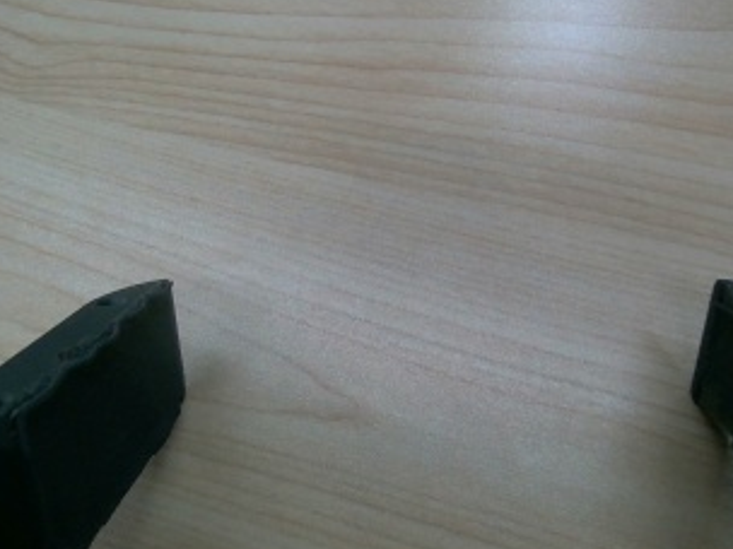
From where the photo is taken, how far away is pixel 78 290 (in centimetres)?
11.2

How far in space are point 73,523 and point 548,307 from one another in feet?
0.28

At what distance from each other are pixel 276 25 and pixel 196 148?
4.3 cm

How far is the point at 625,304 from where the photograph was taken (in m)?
0.10

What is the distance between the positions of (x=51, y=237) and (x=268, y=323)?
0.05 metres

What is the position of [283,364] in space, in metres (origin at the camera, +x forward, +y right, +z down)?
(0.102, -0.016, 0.017)

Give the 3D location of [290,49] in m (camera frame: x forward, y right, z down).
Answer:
(0.138, -0.020, -0.059)

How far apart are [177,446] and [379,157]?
7.4 centimetres

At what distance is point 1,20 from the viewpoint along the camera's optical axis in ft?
0.48

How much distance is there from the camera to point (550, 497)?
0.291ft

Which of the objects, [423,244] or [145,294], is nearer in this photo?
[145,294]

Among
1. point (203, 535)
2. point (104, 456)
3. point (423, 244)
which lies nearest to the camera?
point (104, 456)

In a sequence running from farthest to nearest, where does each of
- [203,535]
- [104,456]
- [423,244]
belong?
[423,244] > [203,535] > [104,456]

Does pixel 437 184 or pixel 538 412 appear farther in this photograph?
pixel 437 184

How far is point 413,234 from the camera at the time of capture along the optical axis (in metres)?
0.11

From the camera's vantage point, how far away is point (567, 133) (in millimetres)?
122

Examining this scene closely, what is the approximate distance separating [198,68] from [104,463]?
0.338 feet

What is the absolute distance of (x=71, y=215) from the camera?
4.72 inches

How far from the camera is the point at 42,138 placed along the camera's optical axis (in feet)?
0.43

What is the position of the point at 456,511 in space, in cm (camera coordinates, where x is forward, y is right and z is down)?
(8.9, 1.6, 4.1)

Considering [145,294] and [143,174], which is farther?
[143,174]

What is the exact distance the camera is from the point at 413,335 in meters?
0.10

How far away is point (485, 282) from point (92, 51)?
119 millimetres
